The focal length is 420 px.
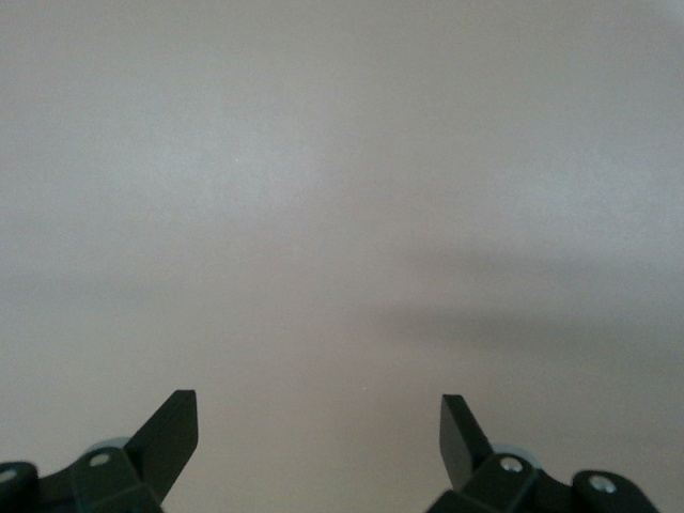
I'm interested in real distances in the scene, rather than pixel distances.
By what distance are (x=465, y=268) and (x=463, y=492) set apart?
46.5cm

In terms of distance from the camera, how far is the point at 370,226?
1.751ft

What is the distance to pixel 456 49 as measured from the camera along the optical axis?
0.505 meters

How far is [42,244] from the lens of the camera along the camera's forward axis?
1.814ft

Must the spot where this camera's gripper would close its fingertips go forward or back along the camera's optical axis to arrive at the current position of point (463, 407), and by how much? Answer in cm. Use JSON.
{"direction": "back", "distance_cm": 2.5}

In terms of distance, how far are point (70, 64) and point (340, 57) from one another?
34.6cm

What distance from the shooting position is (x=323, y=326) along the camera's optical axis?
551mm

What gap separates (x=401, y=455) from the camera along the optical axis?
22.36 inches

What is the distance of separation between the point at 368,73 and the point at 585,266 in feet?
1.213

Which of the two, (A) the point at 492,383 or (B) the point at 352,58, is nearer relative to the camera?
(B) the point at 352,58

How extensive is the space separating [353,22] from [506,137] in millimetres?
236

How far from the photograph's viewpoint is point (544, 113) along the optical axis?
1.672 feet

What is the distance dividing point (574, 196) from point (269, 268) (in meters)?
0.400

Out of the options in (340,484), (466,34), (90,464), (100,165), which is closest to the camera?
(90,464)

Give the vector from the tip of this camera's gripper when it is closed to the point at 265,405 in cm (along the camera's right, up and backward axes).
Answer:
(-9.9, -13.6, -40.3)

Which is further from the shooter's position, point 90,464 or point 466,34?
point 466,34

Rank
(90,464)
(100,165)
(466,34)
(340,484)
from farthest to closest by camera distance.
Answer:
(340,484) > (100,165) > (466,34) > (90,464)

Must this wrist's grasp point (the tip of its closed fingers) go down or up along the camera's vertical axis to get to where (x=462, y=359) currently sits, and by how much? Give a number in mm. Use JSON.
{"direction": "down", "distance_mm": 69}

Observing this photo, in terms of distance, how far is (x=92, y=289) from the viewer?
557 millimetres

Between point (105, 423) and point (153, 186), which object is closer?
point (153, 186)

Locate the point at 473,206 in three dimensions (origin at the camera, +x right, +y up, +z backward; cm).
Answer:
(16.4, 6.9, -52.6)

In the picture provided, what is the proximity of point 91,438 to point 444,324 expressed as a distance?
520 mm

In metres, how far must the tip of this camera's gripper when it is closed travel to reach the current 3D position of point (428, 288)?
0.395

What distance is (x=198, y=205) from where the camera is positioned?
1.769ft

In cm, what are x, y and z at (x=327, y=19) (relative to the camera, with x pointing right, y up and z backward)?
(-2.2, 29.7, -50.7)

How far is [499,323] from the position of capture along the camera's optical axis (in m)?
0.542

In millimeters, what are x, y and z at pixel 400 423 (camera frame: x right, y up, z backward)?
(75, -222, -563)
